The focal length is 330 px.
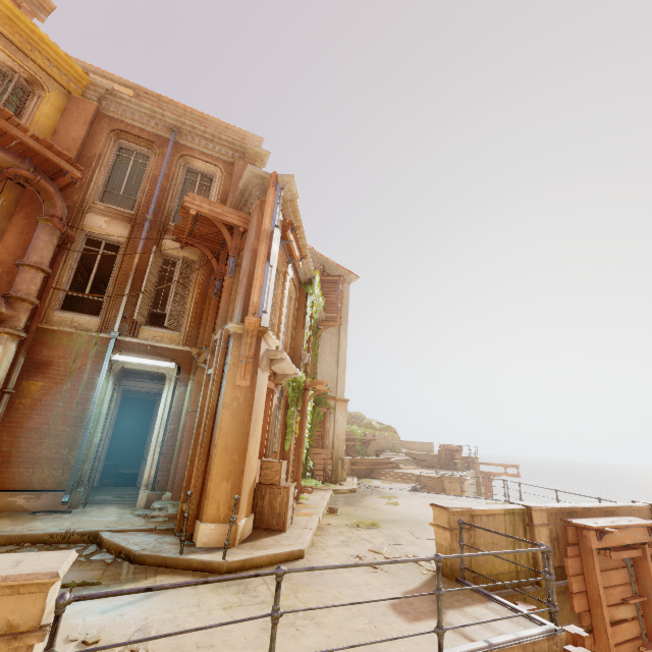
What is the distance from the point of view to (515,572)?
668 centimetres

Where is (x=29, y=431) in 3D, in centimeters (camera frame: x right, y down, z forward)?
(-742, 263, 814)

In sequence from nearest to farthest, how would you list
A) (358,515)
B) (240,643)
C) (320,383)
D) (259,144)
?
(240,643) < (358,515) < (320,383) < (259,144)

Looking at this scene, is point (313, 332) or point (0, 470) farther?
point (313, 332)

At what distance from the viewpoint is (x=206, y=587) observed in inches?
198

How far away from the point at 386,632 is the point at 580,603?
564cm

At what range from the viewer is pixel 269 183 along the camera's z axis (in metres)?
8.50

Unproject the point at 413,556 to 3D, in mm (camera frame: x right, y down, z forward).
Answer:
(1882, 4985, 7043)

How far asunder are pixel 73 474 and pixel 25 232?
6759 mm

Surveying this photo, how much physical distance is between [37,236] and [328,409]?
1448cm

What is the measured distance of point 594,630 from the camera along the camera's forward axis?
266 inches

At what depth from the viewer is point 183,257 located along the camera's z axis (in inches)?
437

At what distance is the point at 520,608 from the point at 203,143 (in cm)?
1561

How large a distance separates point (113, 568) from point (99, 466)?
636cm

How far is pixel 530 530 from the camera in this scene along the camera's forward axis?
23.3 feet

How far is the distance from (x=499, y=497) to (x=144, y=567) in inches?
3610

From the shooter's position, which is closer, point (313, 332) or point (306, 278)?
point (306, 278)

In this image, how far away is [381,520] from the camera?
10352mm

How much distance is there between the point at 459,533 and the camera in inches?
240

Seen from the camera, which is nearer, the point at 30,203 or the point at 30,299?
the point at 30,299

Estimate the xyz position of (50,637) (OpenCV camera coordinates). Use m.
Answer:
(-2.02, 2.28, 2.39)

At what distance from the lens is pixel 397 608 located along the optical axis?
4.78 m

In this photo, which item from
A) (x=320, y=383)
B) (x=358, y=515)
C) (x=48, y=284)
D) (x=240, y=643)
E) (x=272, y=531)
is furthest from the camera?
(x=320, y=383)
